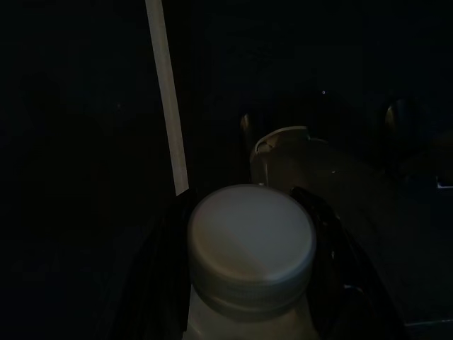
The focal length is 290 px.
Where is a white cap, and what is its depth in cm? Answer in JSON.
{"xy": [252, 242], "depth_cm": 7.3}
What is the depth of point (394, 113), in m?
0.577
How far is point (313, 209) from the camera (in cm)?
8.7
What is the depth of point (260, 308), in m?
0.072
